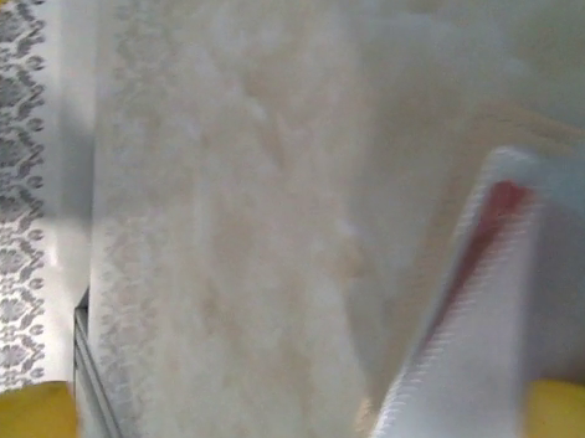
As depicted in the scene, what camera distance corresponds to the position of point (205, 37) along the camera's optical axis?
24.3cm

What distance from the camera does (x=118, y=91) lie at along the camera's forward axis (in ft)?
1.251

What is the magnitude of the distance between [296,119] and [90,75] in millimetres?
393

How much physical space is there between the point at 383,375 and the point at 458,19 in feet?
0.334

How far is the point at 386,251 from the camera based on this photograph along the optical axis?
0.144 metres

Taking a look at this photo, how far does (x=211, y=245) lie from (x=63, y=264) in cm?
37.4

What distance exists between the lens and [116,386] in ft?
1.407

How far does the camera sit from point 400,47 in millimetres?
136

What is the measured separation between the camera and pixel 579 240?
9.6 cm

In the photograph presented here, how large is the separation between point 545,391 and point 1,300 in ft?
1.880

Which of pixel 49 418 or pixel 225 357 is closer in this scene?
pixel 49 418

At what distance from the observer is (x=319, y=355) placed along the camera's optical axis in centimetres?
17.4

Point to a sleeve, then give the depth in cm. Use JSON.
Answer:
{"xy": [486, 416], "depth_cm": 11.7}

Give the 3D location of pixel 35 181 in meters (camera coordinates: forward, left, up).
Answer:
(0.505, 0.265, 0.038)

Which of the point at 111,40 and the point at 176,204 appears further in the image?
the point at 111,40

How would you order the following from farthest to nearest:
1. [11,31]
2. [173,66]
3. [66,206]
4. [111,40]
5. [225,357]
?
1. [66,206]
2. [11,31]
3. [111,40]
4. [173,66]
5. [225,357]

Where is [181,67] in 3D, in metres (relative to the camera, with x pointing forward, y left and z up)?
(0.271, 0.061, 0.084)

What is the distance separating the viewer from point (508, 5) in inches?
4.27
